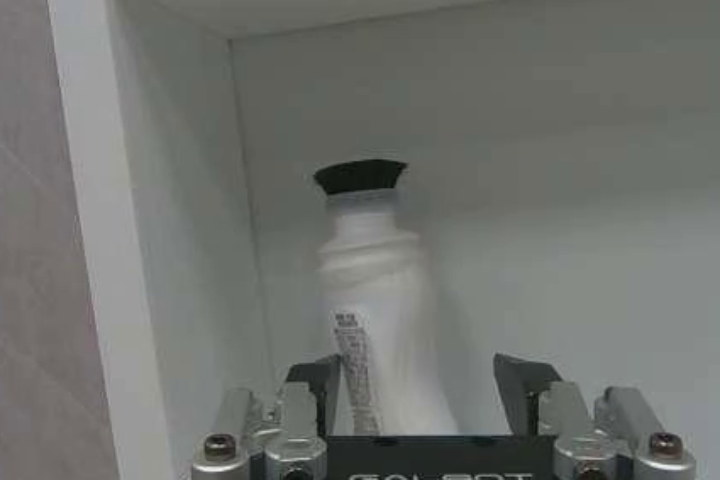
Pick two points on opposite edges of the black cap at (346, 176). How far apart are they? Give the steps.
Real span ≈ 2.9 cm
Opposite edges: (316, 179), (402, 172)
Apparent span = sqrt((402 - 316)^2 + (179 - 172)^2) = 86 px
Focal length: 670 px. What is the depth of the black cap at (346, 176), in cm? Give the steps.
Distance from the camera = focal length * real span / apparent span = 670 * 2.9 / 86 = 22.6 cm
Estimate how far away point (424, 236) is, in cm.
27.1
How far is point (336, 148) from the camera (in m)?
0.272
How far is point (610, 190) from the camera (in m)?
0.258
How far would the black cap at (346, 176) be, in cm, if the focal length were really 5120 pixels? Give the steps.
Distance from the camera = focal length * real span / apparent span = 5120 * 2.9 / 86 = 172.7 cm
